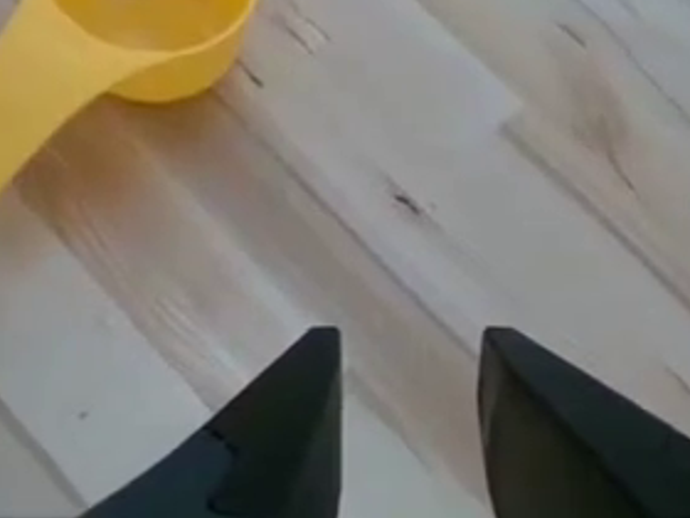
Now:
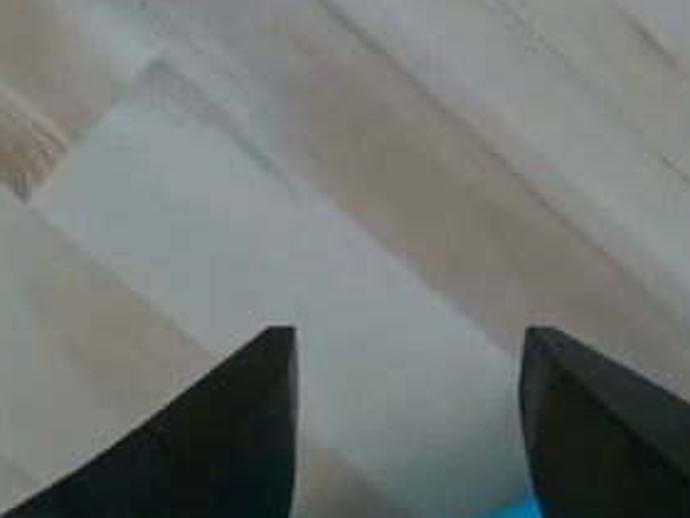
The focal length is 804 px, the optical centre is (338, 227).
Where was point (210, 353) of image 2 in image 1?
out of view
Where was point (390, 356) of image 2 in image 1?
out of view
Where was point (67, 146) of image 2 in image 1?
hidden
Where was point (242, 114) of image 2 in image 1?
[402, 413]
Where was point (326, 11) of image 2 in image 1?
[461, 349]
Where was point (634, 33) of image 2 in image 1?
[673, 383]
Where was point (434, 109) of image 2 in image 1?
hidden
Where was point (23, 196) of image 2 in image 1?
hidden
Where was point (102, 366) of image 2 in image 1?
out of view
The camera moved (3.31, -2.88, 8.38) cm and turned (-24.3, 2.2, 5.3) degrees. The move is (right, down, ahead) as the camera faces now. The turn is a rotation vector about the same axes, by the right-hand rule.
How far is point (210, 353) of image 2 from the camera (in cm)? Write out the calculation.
Same point in image 1: out of view, so can't triangulate
Depth ≈ 18.0 cm
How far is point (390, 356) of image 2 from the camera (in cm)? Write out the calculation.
Same point in image 1: out of view, so can't triangulate
Depth ≈ 18.8 cm
